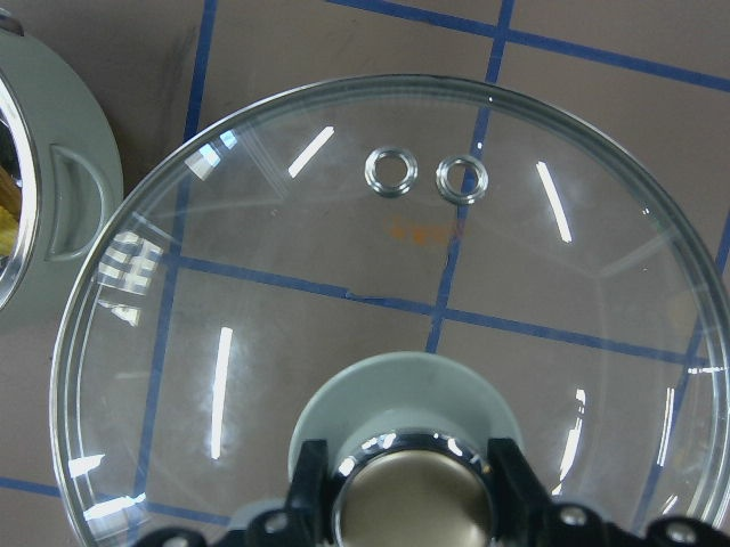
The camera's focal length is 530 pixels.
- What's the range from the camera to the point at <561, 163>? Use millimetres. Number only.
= 186
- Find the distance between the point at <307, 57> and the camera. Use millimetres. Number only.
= 434
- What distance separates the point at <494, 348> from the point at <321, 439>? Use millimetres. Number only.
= 340
